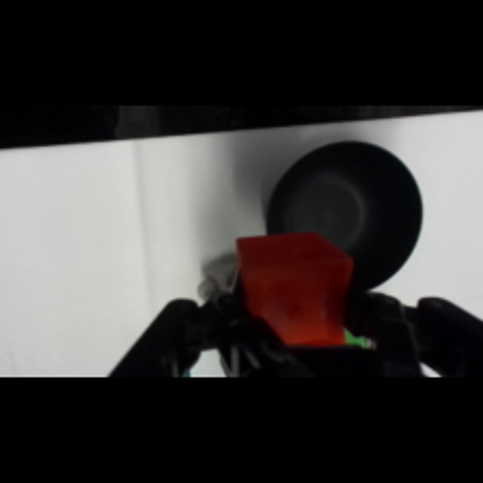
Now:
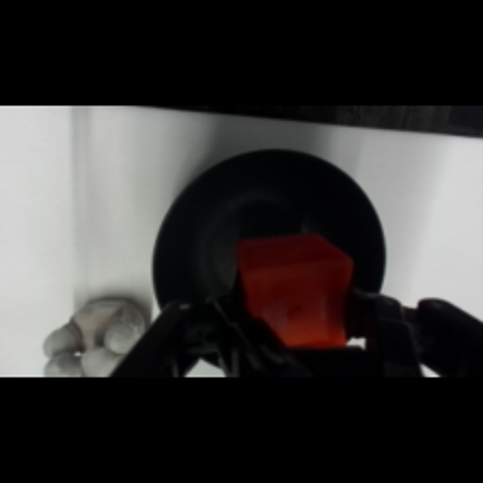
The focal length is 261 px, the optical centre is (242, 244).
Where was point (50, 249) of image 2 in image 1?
[186, 233]
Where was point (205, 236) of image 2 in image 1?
[287, 210]
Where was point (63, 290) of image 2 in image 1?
[195, 260]
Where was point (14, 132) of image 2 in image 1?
[161, 161]
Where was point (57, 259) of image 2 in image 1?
[190, 239]
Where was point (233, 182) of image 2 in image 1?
[305, 169]
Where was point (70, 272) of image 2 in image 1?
[198, 247]
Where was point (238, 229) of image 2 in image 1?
[308, 203]
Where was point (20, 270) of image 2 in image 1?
[168, 249]
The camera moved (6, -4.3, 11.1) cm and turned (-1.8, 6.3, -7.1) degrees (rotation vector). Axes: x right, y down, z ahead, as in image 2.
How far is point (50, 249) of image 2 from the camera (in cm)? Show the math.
Same point in image 1: (186, 233)
Lens distortion: small
Corrected for the turn = (186, 233) rotated by (1.8, -6.3, 7.1) degrees = (157, 215)
Shift in x = 157 - 50 = 107 px
Pixels from centre = 157 - 242 = -85 px
Depth = (focal length × move right - pixels from centre × move ahead) / shift = (261 × 6 - (-85) × 11.1) / 107 = (1566 - (-943.5)) / 107 = 2509.5 / 107 = 23.5 cm
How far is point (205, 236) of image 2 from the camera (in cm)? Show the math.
Same point in image 1: (287, 210)
Lens distortion: small
Corrected for the turn = (287, 210) rotated by (1.8, -6.3, 7.1) degrees = (262, 206)
Shift in x = 262 - 205 = 57 px
Pixels from centre = 262 - 242 = 20 px
Depth = (focal length × move right - pixels from centre × move ahead) / shift = (261 × 6 - 20 × 11.1) / 57 = (1566 - 222) / 57 = 1344 / 57 = 23.6 cm
